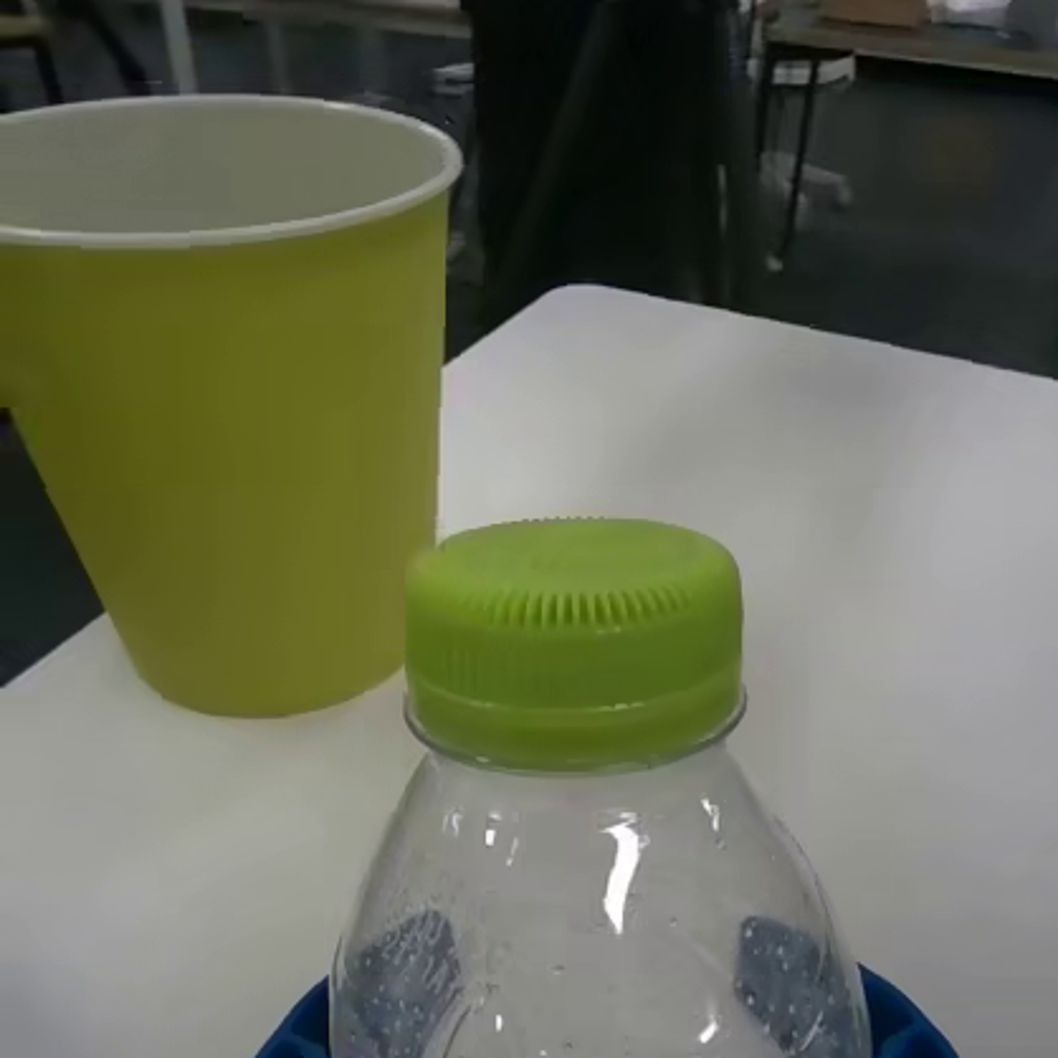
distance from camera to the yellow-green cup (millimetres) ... 332
